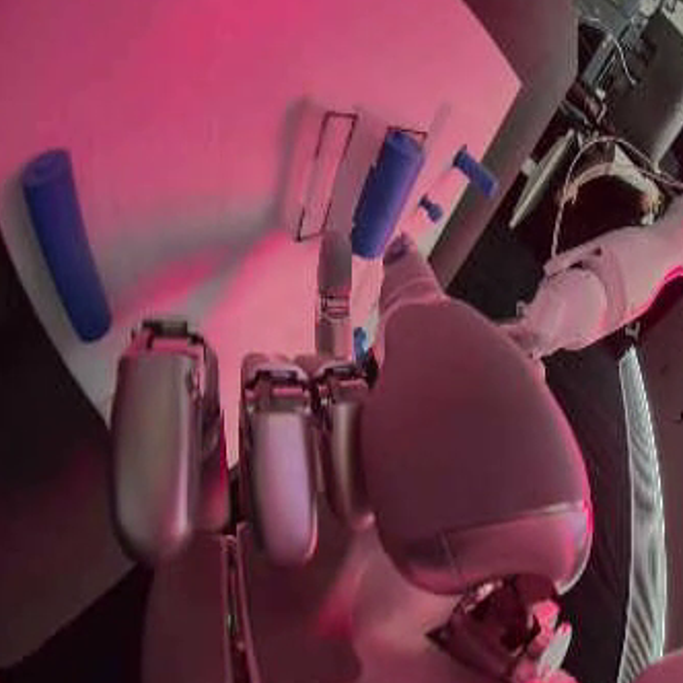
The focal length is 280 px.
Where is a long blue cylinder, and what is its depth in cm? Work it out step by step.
Pixel: (387, 188)
Opposite edges: (363, 185), (406, 203)
Apparent span = sqrt((406 - 363)^2 + (203 - 185)^2) = 47 px
Real span: about 2.5 cm
Depth = focal length * real span / apparent span = 280 * 2.5 / 47 = 14.9 cm
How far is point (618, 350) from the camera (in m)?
2.308
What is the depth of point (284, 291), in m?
0.169
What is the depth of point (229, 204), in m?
0.101
